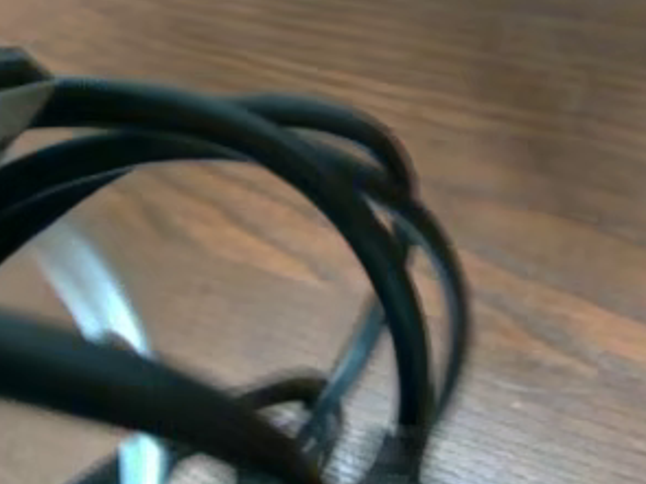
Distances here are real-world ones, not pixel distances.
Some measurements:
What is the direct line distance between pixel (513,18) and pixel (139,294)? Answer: 20.2 cm
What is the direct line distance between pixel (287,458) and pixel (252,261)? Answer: 22.1 cm
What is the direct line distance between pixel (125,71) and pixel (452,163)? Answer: 17.5 cm
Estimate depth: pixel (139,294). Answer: 32.9 cm
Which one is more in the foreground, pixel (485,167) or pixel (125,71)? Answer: pixel (485,167)
